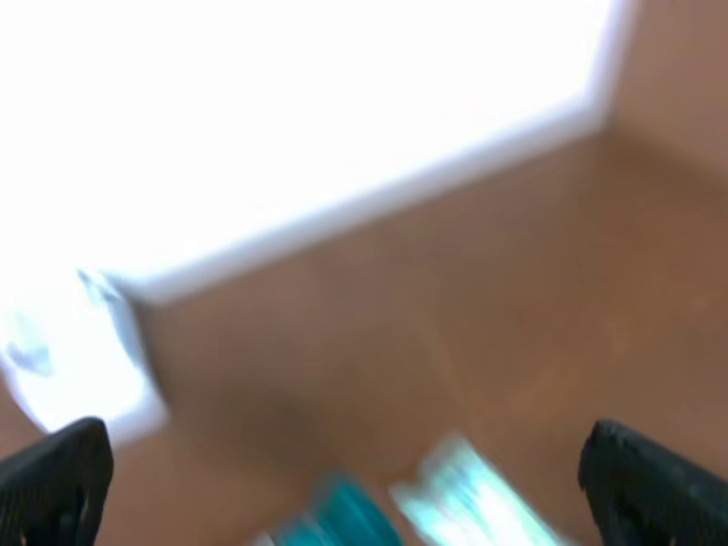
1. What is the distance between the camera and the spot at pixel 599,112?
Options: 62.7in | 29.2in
29.2in
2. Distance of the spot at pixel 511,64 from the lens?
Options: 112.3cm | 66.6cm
66.6cm
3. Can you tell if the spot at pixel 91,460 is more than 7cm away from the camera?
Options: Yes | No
Yes
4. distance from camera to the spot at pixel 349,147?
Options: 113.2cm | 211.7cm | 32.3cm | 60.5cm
60.5cm
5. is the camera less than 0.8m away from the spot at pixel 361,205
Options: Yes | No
Yes
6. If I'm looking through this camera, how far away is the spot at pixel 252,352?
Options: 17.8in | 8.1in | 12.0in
17.8in
